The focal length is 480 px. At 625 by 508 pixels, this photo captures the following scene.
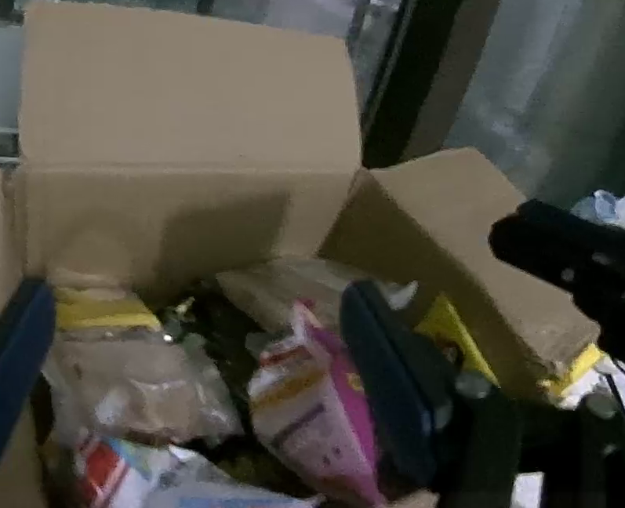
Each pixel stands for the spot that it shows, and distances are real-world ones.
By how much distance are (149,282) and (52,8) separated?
0.208 metres

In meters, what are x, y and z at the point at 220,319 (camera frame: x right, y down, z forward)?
(-0.059, 0.044, 0.313)

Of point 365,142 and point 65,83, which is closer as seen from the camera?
point 65,83

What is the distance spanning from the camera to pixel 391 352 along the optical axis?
9.7 centimetres

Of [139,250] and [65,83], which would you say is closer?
[65,83]

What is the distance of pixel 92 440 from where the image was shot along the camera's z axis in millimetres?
154

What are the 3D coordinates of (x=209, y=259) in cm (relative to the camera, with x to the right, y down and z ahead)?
(-7.7, 0.5, 35.9)

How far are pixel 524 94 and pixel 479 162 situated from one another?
24.8cm

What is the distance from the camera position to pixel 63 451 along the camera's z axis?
16.0 centimetres

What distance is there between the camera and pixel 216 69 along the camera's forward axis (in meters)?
0.311

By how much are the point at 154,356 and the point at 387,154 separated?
315 mm

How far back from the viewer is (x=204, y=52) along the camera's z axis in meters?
0.305

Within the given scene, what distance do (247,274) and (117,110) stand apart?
0.150 meters

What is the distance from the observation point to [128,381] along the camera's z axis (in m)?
0.213

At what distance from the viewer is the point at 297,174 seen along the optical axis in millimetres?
354

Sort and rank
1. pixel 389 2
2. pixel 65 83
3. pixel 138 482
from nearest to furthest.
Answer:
1. pixel 138 482
2. pixel 65 83
3. pixel 389 2

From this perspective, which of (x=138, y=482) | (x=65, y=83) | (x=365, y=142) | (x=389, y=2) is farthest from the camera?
(x=365, y=142)

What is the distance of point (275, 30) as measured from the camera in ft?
1.113

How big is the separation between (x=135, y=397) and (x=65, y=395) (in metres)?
0.032

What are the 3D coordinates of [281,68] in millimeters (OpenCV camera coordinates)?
(-21, -138, 342)

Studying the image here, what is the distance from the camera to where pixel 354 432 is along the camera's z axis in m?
0.186

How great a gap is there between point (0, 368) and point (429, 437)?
7.9 cm

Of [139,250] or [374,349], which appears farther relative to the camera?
[139,250]
